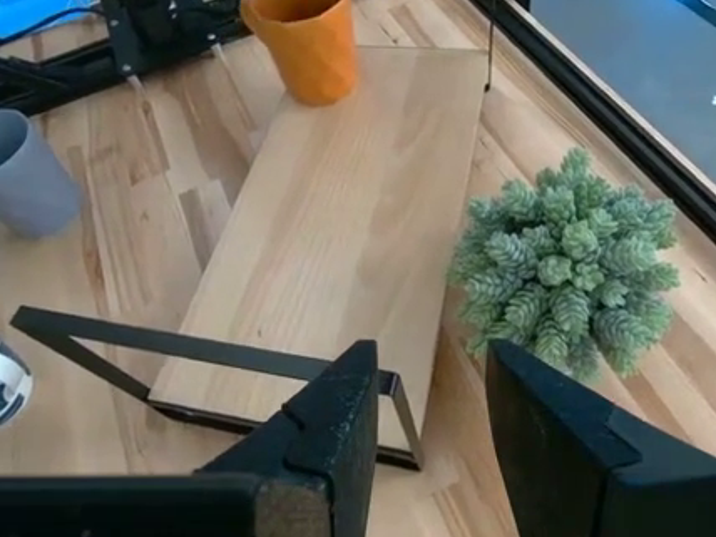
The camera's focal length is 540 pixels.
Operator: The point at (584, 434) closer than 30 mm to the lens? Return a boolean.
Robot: false
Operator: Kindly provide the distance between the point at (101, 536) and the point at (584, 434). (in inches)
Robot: 2 in
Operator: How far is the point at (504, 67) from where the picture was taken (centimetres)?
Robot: 59 cm
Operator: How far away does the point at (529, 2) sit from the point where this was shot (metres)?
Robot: 0.66 m
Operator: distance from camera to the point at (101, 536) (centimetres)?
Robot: 4 cm
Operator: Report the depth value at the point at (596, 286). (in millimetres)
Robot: 307 mm
